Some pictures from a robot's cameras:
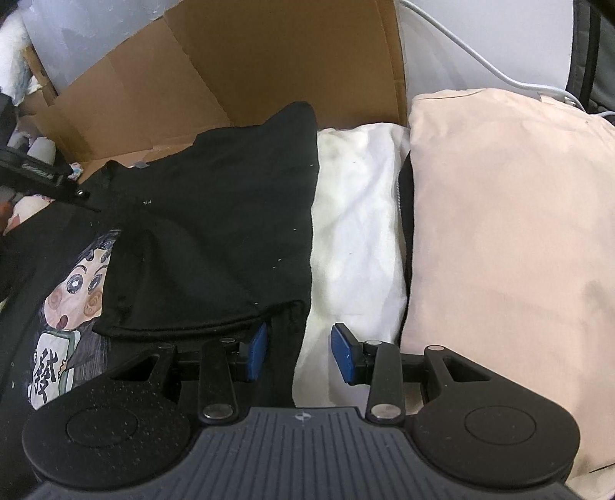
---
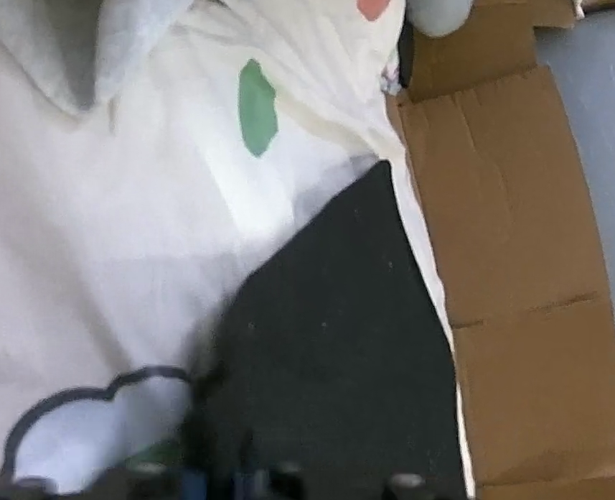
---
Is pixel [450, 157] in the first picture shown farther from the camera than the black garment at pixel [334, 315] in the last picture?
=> No
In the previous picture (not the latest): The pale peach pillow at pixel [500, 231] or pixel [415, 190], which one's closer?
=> The pale peach pillow at pixel [500, 231]
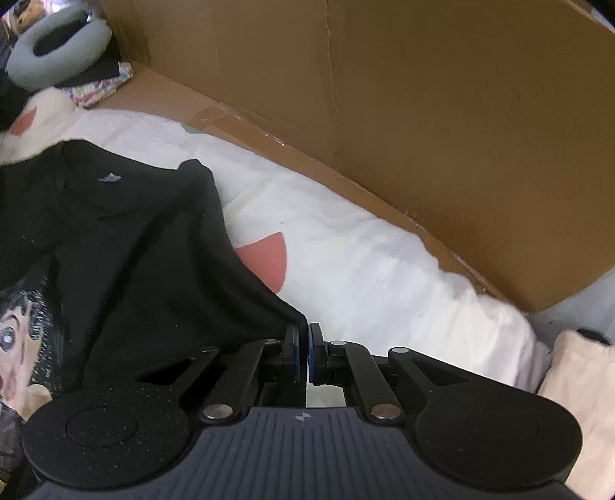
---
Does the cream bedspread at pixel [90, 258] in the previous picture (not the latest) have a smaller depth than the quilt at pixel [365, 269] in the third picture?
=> Yes
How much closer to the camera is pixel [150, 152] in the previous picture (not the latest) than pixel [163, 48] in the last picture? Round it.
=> 15 cm
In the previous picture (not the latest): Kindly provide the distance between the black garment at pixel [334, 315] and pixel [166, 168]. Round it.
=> Approximately 11 cm
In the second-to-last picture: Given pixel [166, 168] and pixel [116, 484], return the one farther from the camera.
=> Pixel [166, 168]
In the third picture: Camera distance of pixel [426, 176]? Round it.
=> Approximately 20 cm
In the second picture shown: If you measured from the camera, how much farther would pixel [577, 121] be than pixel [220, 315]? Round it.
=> Approximately 43 cm
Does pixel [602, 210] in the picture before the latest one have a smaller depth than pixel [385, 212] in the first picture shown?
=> No
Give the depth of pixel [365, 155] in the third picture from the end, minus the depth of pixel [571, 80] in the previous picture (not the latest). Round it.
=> -40 cm
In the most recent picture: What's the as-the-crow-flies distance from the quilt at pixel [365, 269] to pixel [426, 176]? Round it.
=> Approximately 9 cm
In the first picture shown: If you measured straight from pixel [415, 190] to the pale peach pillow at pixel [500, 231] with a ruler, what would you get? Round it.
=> Approximately 6 cm
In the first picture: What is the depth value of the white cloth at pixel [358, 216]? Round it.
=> Approximately 20 cm
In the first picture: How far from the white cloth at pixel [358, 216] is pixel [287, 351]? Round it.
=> Approximately 10 cm
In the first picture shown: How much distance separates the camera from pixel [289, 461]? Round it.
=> Approximately 4 cm
